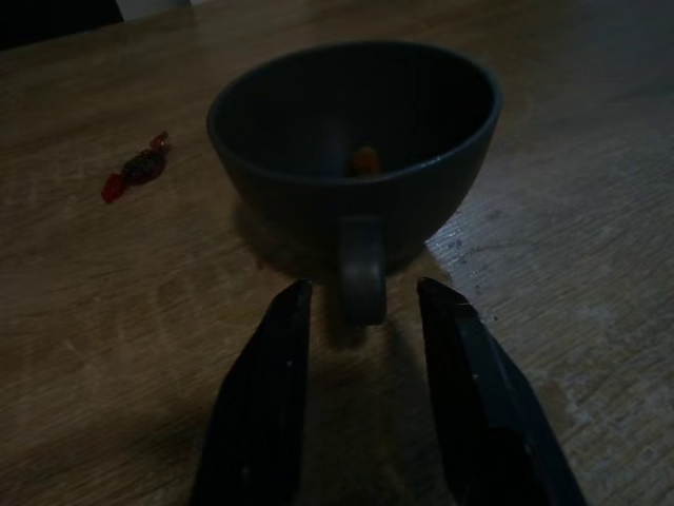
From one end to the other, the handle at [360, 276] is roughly 2.9 cm.
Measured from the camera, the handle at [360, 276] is 10.6 cm away.
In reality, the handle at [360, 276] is 1.2 cm wide.
